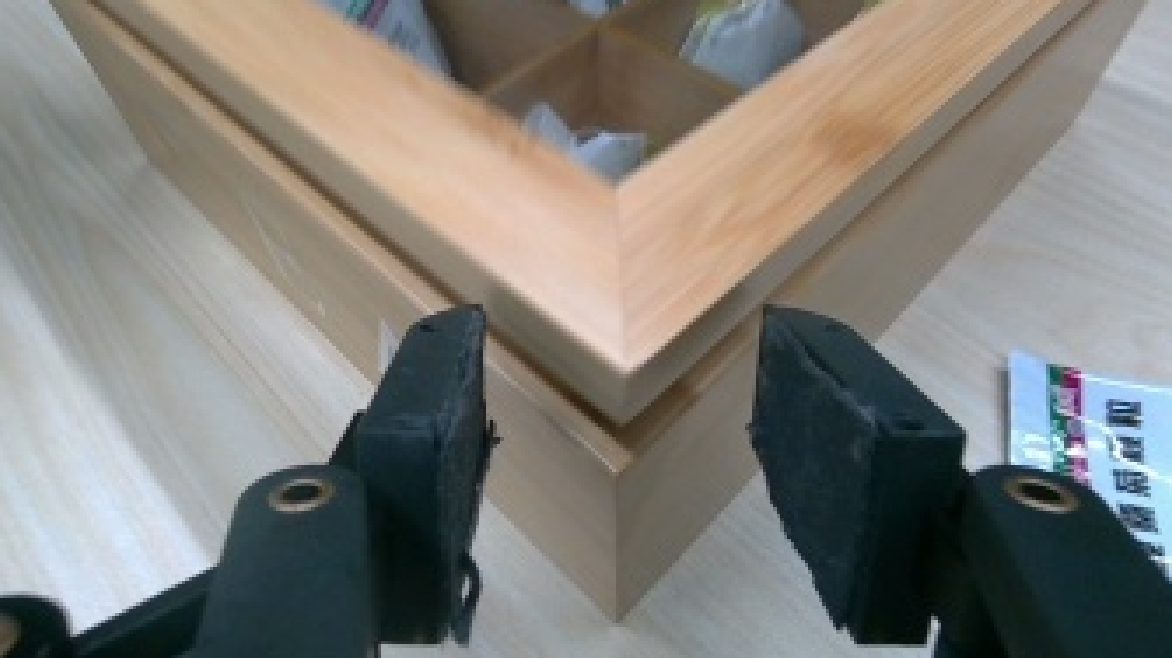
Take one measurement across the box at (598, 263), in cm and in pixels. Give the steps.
Actual size ≈ 12.9 cm
Endpoints: (598, 22), (598, 603)
Size in pixels = 603 - 22 = 581 px
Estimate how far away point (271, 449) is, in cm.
19.9
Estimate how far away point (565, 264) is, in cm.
9.2
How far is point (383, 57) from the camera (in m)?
0.13
